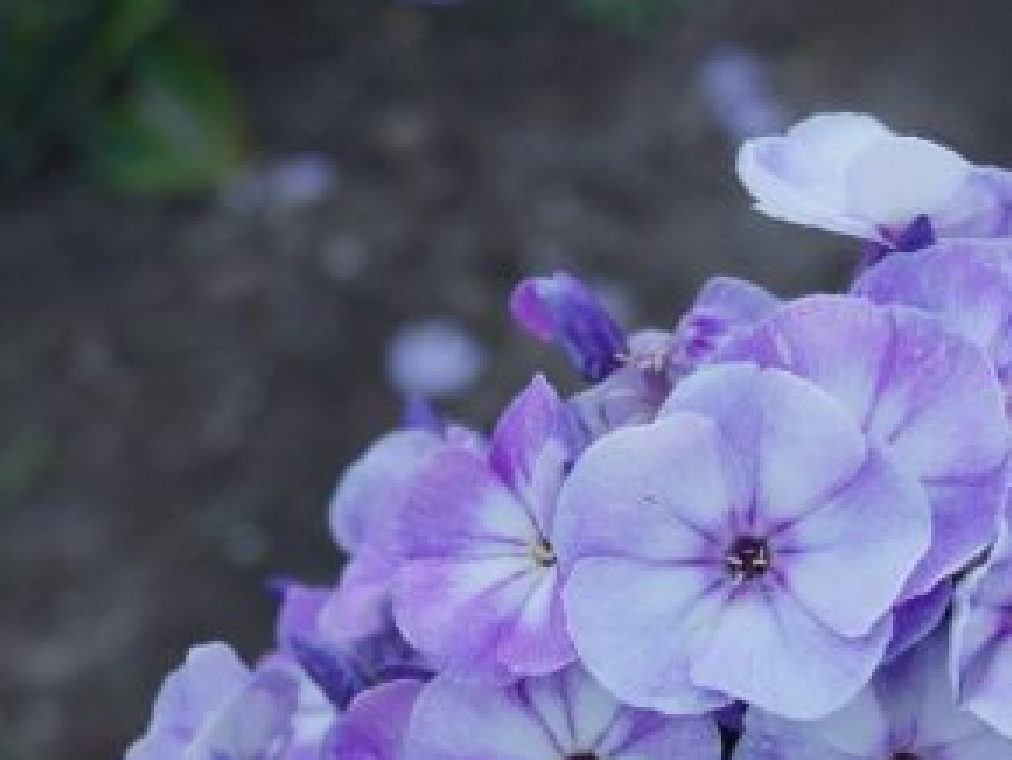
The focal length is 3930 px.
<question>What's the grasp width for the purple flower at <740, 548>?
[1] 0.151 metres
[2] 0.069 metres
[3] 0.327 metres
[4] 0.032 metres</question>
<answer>4</answer>
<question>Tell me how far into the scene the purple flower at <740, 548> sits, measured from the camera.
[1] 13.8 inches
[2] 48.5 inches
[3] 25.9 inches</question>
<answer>1</answer>
